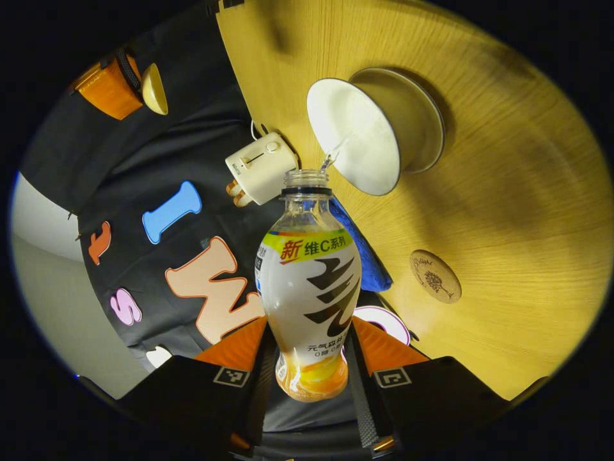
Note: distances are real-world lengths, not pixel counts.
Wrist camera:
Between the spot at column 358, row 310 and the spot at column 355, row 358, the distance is 576 mm.
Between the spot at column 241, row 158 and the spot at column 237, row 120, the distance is 615 mm.
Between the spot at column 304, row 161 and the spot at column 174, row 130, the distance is 850 mm.
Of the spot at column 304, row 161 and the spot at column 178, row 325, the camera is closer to the spot at column 304, row 161.
